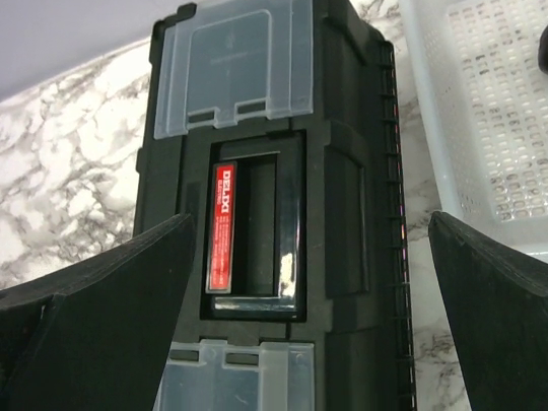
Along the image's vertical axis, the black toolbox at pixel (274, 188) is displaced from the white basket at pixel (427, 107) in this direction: down.
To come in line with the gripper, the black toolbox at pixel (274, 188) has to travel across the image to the right.
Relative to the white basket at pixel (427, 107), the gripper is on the left.
